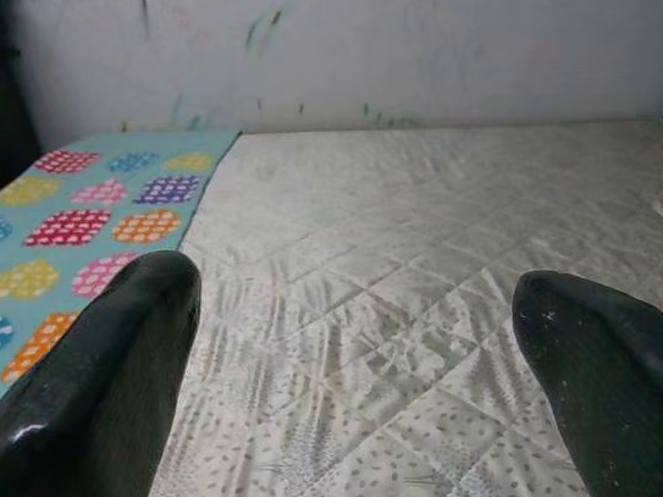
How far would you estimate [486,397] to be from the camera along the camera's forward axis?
57.5cm

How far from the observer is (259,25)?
1.334m

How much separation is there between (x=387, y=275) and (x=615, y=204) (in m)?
0.535

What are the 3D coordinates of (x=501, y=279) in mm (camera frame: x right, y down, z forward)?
(266, 48, 781)

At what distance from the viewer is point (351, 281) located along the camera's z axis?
0.787 meters

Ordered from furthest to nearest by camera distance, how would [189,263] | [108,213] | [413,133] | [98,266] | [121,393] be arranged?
[413,133]
[108,213]
[98,266]
[189,263]
[121,393]

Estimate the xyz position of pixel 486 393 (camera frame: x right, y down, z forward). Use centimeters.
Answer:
(18.2, 17.1, 58.1)

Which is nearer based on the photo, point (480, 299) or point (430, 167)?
point (480, 299)

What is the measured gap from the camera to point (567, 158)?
1.207 metres

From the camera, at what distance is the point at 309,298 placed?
75.4 centimetres

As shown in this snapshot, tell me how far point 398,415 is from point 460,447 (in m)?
0.075

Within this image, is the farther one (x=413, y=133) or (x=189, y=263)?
(x=413, y=133)

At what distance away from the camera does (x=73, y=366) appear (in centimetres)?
6.3

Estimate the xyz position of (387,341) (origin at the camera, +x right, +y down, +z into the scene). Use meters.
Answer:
(0.075, 0.125, 0.665)

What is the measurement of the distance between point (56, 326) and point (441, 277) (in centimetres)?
58.9

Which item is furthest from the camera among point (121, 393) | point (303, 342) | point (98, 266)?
point (98, 266)

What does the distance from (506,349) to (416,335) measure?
4.56 inches

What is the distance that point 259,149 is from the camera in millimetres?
1313

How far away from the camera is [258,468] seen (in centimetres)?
50.8

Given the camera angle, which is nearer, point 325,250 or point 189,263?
point 189,263

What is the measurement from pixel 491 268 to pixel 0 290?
809mm

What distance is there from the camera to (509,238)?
88.5cm

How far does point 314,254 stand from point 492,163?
57.5 centimetres
